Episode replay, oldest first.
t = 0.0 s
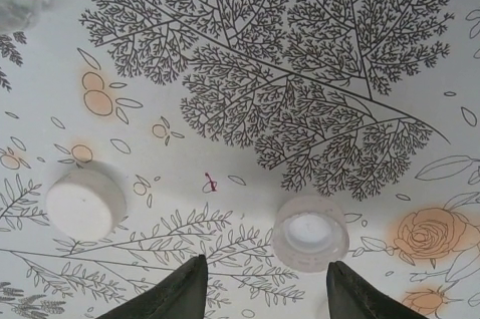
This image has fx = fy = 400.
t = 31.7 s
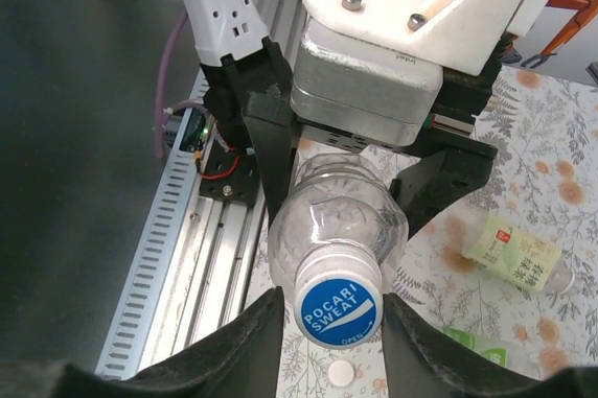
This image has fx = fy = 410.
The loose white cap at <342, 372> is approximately 3.0 cm in width.
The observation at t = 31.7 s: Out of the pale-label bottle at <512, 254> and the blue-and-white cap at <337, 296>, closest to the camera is the blue-and-white cap.
